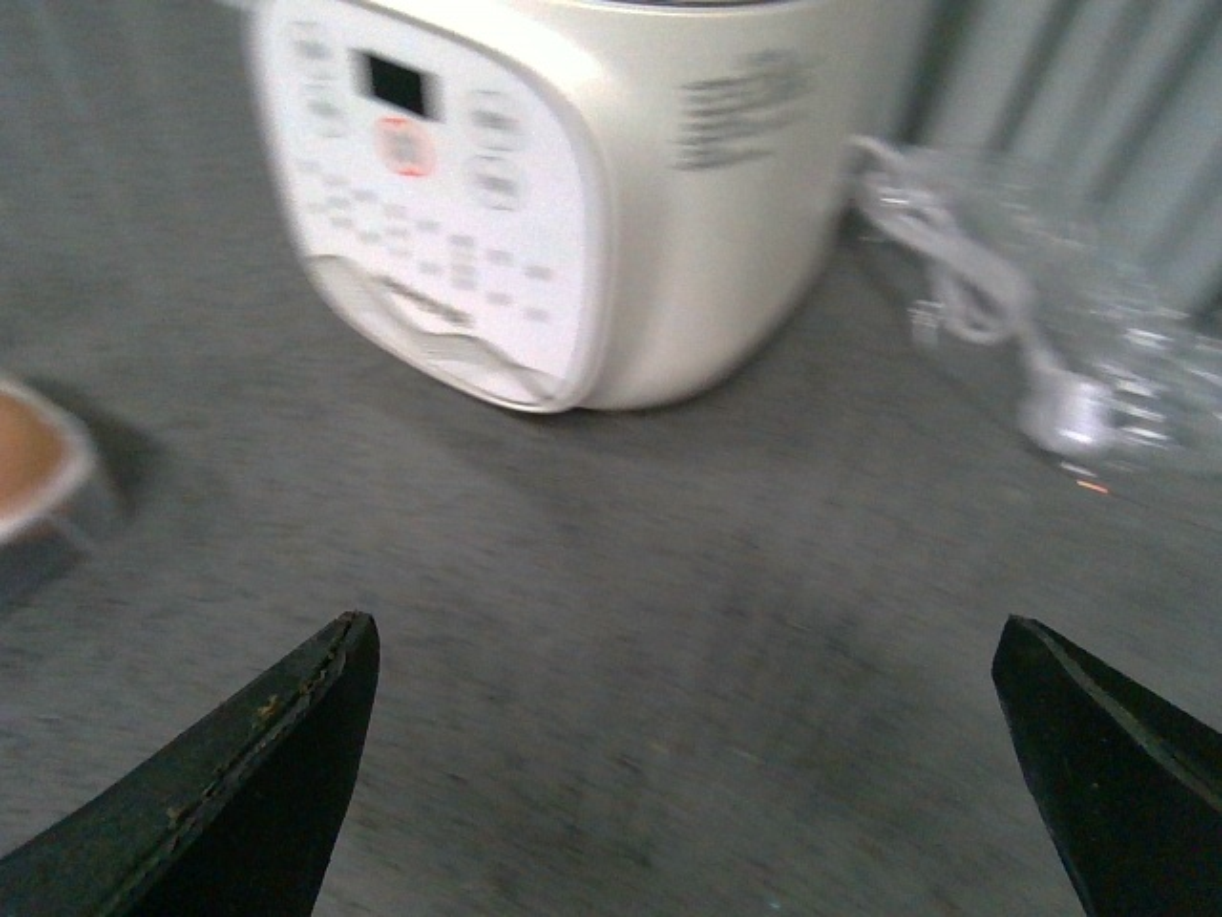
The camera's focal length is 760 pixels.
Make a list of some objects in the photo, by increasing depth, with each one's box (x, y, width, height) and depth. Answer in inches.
white rice cooker: [250, 0, 628, 413]; 9.0 in
clear plastic bag: [857, 139, 365, 337]; 12.5 in
white power cord: [853, 138, 262, 320]; 15.1 in

